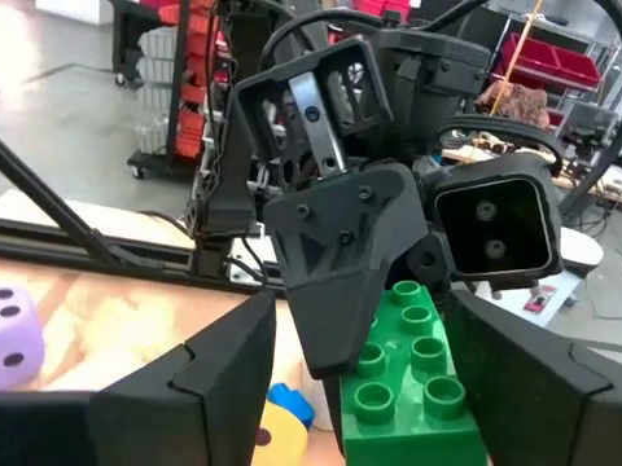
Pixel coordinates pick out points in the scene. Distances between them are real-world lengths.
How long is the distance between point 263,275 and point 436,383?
1.883 feet

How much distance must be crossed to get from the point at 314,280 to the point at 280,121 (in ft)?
0.251

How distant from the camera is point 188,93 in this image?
2.450 meters

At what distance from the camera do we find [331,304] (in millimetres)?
123

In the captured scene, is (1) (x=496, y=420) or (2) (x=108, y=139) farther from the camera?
(2) (x=108, y=139)

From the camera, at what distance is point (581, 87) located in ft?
11.860

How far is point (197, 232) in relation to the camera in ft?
1.932

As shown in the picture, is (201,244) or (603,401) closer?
(603,401)

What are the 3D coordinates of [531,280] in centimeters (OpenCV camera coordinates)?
(9.9, 2.1, 18.5)

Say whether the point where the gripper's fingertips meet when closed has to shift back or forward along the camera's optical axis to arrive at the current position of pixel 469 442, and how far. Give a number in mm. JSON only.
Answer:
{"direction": "back", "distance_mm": 22}

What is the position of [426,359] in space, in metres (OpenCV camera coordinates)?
(0.029, 0.031, 0.104)

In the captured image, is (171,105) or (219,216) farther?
(171,105)

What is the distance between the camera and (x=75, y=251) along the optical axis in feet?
1.987

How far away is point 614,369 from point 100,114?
377.0 centimetres

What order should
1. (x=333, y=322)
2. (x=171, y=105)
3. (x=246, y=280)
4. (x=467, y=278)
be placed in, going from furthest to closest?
1. (x=171, y=105)
2. (x=246, y=280)
3. (x=467, y=278)
4. (x=333, y=322)

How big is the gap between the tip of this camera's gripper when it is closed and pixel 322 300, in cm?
2.0

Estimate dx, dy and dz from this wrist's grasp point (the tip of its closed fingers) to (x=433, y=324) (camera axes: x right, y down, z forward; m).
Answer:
(0.023, 0.007, 0.012)

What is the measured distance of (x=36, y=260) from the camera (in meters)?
0.586

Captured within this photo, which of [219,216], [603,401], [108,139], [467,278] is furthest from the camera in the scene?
[108,139]

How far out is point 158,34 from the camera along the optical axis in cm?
230.9

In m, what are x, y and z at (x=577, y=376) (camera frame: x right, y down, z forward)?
(0.040, 0.021, 0.061)

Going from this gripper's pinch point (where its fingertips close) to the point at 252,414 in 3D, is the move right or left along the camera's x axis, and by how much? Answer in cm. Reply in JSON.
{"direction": "left", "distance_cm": 2.4}

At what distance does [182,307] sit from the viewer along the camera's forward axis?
59.0cm

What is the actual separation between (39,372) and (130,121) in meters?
3.285

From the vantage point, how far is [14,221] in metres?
0.618

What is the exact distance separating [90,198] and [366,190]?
7.987ft

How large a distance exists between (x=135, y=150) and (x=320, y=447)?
8.760 feet
